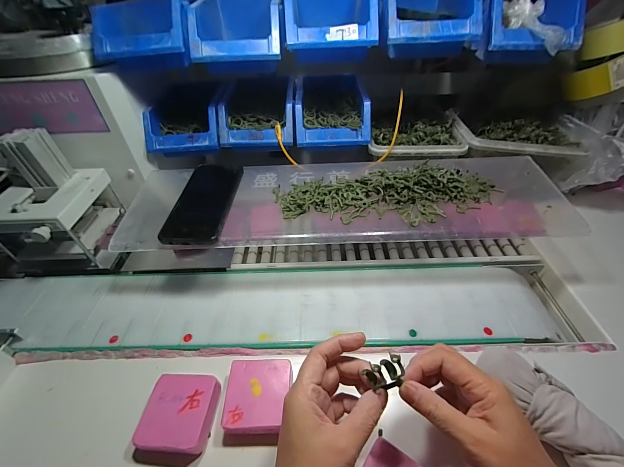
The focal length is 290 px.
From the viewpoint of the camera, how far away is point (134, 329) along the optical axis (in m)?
0.384

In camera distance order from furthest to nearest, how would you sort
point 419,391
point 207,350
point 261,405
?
point 207,350 → point 261,405 → point 419,391

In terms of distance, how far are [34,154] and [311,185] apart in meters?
0.392

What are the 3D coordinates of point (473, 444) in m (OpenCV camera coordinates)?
(0.113, 0.148, 0.207)

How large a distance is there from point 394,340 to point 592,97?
19.82 inches

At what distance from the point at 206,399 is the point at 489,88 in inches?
26.84

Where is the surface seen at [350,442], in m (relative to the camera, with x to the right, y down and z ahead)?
(0.027, 0.149, 0.210)

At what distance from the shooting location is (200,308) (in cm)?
40.5

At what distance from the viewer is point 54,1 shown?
0.426m

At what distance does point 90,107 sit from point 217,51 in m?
0.212

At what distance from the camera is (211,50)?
1.310ft

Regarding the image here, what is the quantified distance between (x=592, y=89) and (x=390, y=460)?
1.982ft

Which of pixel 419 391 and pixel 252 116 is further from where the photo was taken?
pixel 252 116

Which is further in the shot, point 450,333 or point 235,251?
point 235,251

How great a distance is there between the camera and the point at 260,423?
294 mm

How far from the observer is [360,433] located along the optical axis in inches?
8.48

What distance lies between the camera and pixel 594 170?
47.3 centimetres

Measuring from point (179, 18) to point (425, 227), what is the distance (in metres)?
0.423

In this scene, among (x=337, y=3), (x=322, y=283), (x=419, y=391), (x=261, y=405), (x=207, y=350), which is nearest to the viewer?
(x=419, y=391)

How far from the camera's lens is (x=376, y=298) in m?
0.405

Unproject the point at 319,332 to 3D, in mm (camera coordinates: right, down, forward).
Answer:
(9, 127, 379)

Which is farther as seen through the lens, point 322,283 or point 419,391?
point 322,283

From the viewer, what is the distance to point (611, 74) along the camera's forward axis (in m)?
0.438
